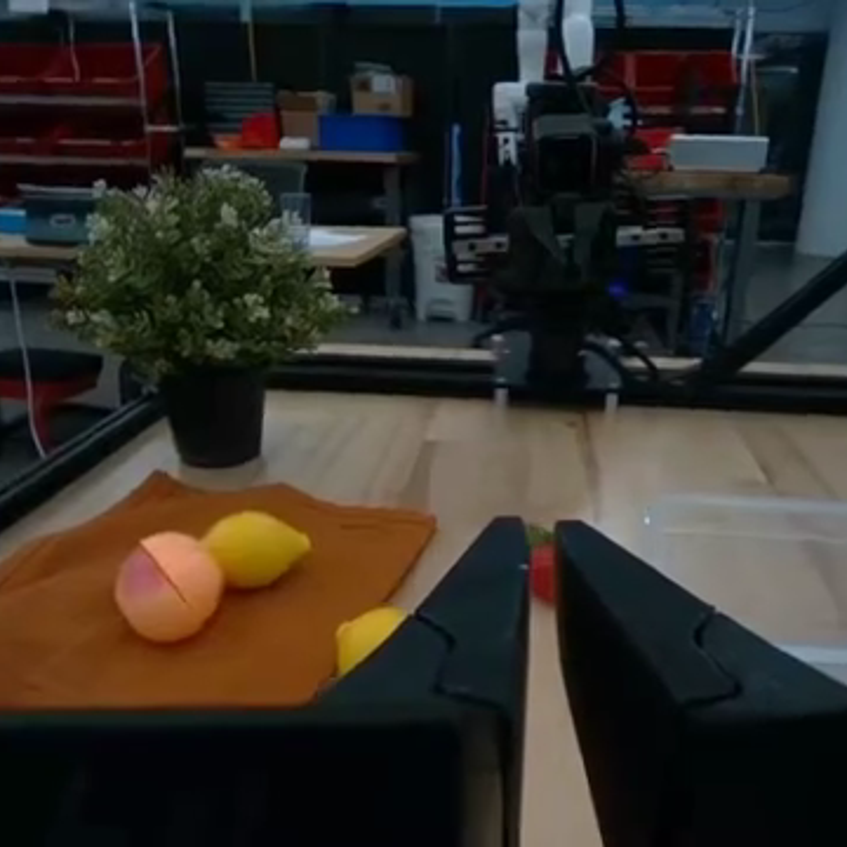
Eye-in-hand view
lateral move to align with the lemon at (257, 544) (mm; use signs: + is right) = -131
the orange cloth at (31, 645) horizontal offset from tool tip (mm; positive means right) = -221
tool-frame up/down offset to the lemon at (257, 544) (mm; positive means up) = -149
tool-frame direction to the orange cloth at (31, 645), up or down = down
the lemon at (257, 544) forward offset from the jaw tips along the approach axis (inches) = 11.0
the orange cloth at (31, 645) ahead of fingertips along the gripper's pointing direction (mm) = 206
